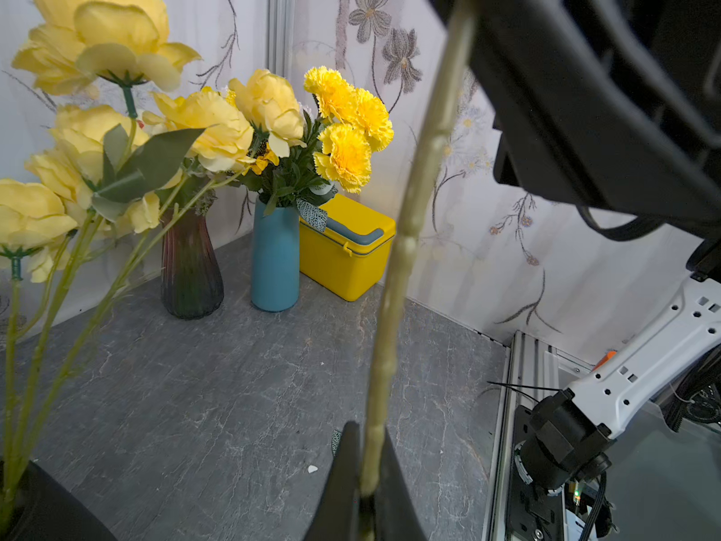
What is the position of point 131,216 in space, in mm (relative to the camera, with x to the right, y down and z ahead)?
(-133, -29, 176)

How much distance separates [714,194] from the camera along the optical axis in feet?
0.211

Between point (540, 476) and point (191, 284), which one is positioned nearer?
point (540, 476)

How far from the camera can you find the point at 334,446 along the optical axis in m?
0.431

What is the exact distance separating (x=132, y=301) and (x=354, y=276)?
0.419 metres

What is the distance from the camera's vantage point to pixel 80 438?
1.242 ft

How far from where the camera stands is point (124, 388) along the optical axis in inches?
17.12

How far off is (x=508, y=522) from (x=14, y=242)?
0.554 meters

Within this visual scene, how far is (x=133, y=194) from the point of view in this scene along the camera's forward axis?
15.9 cm

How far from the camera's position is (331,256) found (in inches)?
25.70

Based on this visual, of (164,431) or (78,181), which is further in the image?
(164,431)

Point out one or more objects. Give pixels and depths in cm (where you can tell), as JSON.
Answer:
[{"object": "dark ribbed vase", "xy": [190, 267], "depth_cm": 51.3}, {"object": "blue vase", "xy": [274, 258], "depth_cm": 54.9}, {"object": "long pale green stem", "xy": [410, 234]}]

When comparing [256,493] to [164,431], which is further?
[164,431]

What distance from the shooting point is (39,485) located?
0.586 feet

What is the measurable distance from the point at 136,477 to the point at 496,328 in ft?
2.368

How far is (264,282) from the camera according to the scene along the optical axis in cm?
57.6

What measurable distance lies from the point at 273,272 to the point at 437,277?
0.407 meters

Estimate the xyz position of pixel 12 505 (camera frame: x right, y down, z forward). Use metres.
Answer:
(-0.190, 0.120, 0.167)
